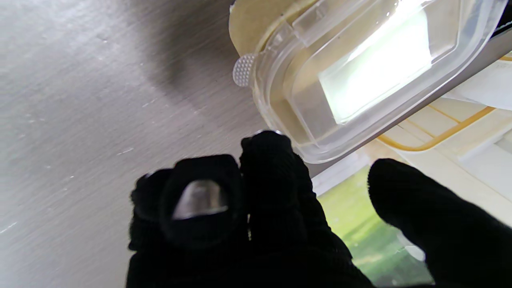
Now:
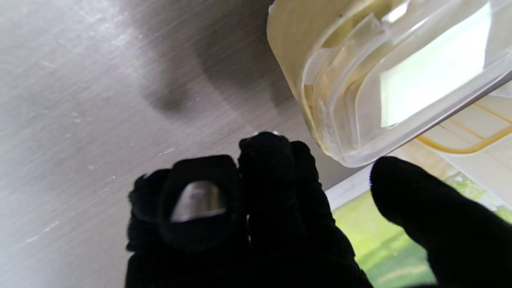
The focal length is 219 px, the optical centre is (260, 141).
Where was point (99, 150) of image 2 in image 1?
[54, 150]
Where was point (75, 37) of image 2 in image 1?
[22, 43]
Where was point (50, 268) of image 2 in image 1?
[10, 272]
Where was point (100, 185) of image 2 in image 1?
[58, 185]
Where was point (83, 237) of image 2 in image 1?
[44, 239]
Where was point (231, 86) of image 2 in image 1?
[185, 89]
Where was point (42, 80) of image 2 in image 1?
out of view
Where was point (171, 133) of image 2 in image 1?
[128, 133]
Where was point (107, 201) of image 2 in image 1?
[67, 201]
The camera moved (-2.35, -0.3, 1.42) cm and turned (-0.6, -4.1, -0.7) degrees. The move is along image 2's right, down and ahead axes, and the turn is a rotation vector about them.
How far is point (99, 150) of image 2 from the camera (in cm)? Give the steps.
Same point in image 1: (54, 150)
Lens distortion: small
With the camera's turn undone = (54, 150) rotated by (0.6, 4.1, 0.7) degrees = (82, 145)
Shift in x = 82 - 99 = -17 px
Pixels from centre = 82 - 260 = -178 px
Depth = (focal length * move right - pixels from centre * move ahead) / shift = (219 * (-2.35) - (-178) * 1.42) / (-17) = (-514.65 - (-252.76)) / (-17) = -261.89 / (-17) = 15.4 cm
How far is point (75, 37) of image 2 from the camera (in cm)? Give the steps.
Same point in image 1: (22, 43)
Lens distortion: too large to triangulate
Depth ≈ 9.6 cm
